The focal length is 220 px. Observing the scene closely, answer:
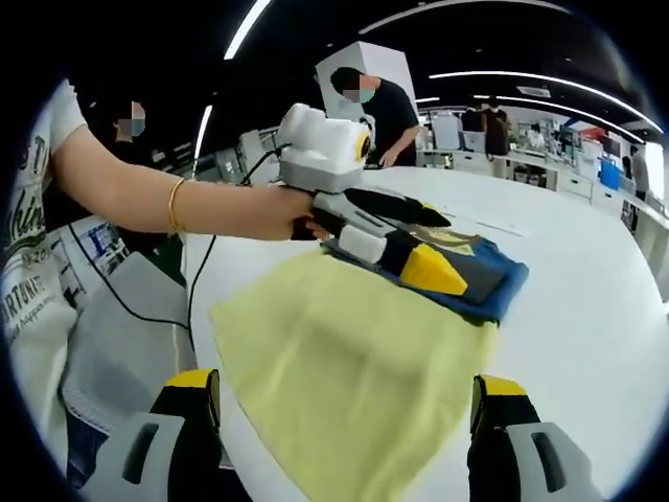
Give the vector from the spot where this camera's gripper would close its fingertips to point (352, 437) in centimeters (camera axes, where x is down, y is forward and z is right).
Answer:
(8.2, 1.6, -0.3)

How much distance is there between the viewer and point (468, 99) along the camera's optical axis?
3.294 meters

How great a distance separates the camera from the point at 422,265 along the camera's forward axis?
140 mm

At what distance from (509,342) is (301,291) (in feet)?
0.929

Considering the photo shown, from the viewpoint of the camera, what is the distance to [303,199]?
18.8 cm

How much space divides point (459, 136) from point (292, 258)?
2417 mm

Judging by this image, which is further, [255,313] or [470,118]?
[470,118]

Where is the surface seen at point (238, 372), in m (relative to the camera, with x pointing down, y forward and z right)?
(0.121, 0.222, -0.123)

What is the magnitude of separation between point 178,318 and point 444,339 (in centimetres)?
42.4

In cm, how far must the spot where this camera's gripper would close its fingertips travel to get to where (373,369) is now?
8.1

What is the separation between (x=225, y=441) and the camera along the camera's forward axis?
150 millimetres

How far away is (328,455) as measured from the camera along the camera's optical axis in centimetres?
13.4

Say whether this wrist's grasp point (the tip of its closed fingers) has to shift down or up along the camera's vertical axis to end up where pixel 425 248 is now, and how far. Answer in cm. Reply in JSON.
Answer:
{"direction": "up", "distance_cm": 7.1}

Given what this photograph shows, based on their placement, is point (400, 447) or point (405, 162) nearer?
point (400, 447)

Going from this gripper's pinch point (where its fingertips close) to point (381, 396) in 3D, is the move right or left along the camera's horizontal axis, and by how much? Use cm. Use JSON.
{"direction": "right", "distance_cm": 2.3}

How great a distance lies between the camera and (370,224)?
0.155 metres

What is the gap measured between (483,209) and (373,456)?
567 millimetres

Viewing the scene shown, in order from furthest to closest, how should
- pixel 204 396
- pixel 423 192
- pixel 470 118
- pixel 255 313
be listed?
pixel 470 118, pixel 423 192, pixel 255 313, pixel 204 396

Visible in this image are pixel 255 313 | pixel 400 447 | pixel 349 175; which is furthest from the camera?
pixel 255 313

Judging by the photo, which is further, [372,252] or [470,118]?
[470,118]

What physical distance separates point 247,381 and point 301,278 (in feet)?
0.608

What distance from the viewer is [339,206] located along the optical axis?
0.169 metres

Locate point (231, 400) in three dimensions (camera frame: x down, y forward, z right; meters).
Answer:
(0.144, 0.194, -0.123)

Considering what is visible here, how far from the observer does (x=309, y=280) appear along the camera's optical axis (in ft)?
1.128

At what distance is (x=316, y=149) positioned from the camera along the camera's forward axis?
0.164 m

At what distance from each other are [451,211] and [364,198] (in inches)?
14.55

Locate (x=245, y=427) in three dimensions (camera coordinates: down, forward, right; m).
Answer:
(0.157, 0.165, -0.097)
